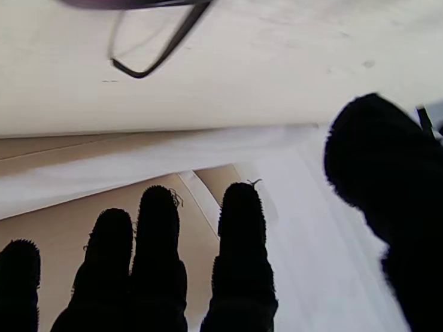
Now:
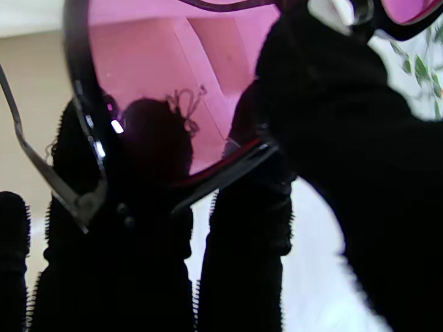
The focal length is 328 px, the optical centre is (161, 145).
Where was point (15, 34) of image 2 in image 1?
[57, 204]
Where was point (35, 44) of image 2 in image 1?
[73, 210]
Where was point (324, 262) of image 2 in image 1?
out of view
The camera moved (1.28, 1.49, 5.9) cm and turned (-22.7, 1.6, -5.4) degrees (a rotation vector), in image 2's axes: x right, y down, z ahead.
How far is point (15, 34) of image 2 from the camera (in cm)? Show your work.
Match in image 1: (57, 204)
Lens distortion: small
Without the rotation = (57, 204) rotated by (22.7, -1.6, 5.4) degrees = (46, 61)
Shift in x = 46 - 15 = 31 px
Pixels from centre = 46 - 161 = -115 px
Depth = (focal length * move right - pixels from centre * move ahead) / shift = (328 * 1.28 - (-115) * 5.9) / 31 = (419.84 - (-678.5)) / 31 = 1098.34 / 31 = 35.4 cm
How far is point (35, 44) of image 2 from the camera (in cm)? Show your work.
Match in image 1: (73, 210)
Lens distortion: small
Without the rotation = (73, 210) rotated by (22.7, -1.6, 5.4) degrees = (63, 69)
Shift in x = 63 - 35 = 28 px
Pixels from centre = 63 - 161 = -98 px
Depth = (focal length * move right - pixels from centre * move ahead) / shift = (328 * 1.28 - (-98) * 5.9) / 28 = (419.84 - (-578.2)) / 28 = 998.04 / 28 = 35.6 cm
